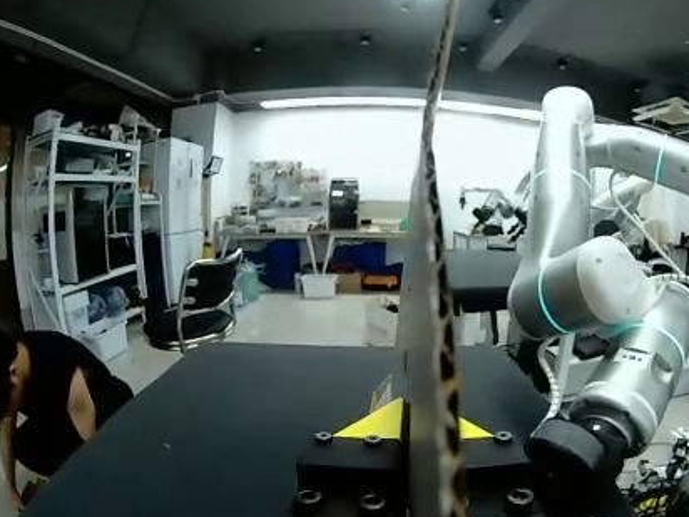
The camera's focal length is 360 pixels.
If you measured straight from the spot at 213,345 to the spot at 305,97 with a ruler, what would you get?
4.65 m
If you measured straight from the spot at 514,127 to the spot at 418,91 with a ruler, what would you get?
1.52 m
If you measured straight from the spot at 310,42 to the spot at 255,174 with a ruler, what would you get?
2.02 m
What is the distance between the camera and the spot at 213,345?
0.74 m
